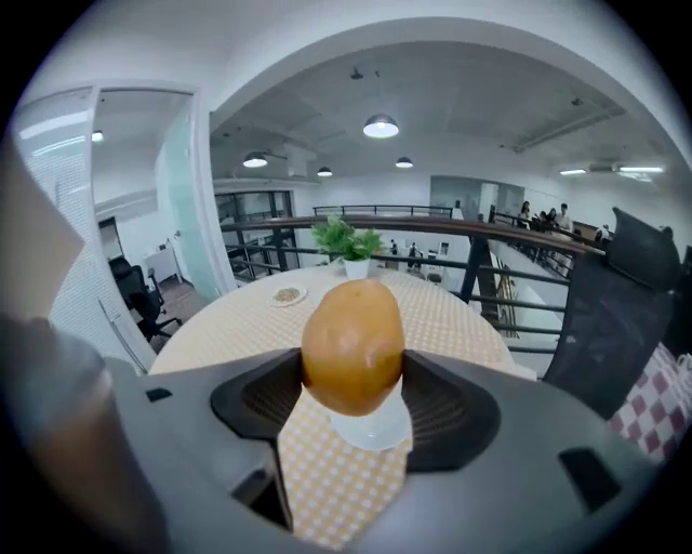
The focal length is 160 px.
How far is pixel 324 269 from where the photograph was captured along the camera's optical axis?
779mm

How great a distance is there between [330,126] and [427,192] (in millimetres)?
4096

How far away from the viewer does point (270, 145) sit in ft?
12.522

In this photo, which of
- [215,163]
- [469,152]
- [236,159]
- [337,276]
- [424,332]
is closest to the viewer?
[424,332]

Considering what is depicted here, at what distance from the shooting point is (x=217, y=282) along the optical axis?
135.5 cm

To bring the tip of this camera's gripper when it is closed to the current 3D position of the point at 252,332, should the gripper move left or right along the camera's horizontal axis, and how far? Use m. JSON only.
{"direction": "left", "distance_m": 0.272}

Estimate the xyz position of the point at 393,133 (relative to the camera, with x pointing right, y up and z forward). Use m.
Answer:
(0.626, 2.077, 1.937)

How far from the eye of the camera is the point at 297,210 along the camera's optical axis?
662.5 cm

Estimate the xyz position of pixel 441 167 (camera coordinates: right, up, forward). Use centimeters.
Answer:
(324.5, 377.8, 474.6)

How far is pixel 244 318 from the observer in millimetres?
453

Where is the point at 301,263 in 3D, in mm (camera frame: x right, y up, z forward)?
(-2464, 450, 7764)

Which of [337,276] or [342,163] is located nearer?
[337,276]

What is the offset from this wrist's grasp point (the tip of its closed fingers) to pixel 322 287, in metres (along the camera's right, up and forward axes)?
(-0.104, -0.005, 0.519)

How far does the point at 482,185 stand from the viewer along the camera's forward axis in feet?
15.152

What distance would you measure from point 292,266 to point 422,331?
23.829 ft

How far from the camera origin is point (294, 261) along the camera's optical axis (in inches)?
283.87

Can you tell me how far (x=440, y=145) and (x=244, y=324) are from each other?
264.66 inches

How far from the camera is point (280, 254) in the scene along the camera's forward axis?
124.6 cm

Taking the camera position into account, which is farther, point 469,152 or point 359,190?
point 359,190

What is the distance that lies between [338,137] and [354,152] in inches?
43.00

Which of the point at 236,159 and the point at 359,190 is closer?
the point at 236,159

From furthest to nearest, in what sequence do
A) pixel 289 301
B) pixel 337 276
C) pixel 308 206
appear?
pixel 308 206 → pixel 337 276 → pixel 289 301

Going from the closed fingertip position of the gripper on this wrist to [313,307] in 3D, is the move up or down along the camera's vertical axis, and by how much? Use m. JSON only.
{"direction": "down", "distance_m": 0.061}

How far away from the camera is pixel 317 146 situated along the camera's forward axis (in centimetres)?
489.9

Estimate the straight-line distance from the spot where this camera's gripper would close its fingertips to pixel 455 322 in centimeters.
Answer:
43.1

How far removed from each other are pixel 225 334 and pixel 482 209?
765.3 centimetres

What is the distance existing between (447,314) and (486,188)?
23.441 feet
